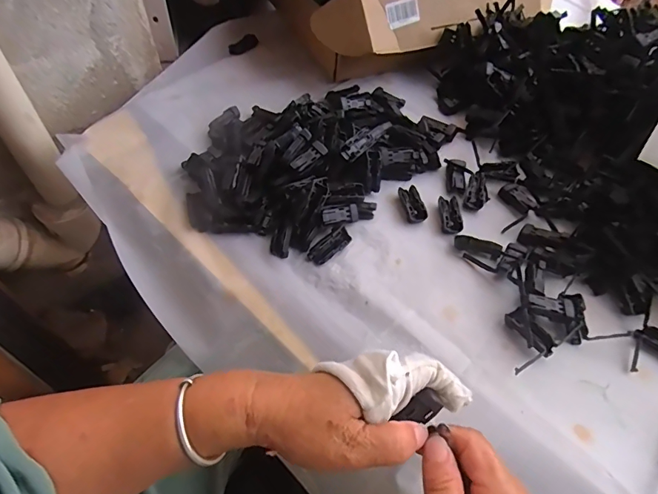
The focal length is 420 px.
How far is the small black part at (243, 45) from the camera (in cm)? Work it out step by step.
Edge pixels: (229, 54), (256, 36)
True span ≈ 4.8 cm
Apparent span = sqrt((256 - 229)^2 + (54 - 36)^2) = 32 px
Depth = focal length * true span / apparent span = 420 * 4.8 / 32 = 63.0 cm
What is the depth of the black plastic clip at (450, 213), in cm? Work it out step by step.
Edge pixels: (442, 196), (447, 234)
True span ≈ 4.3 cm
Apparent span = sqrt((447 - 442)^2 + (234 - 196)^2) = 38 px
Depth = focal length * true span / apparent span = 420 * 4.3 / 38 = 47.5 cm
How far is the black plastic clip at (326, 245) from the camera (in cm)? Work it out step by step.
Edge pixels: (308, 260), (346, 229)
True span ≈ 5.1 cm
Apparent span = sqrt((346 - 308)^2 + (260 - 229)^2) = 49 px
Depth = focal length * true span / apparent span = 420 * 5.1 / 49 = 43.7 cm
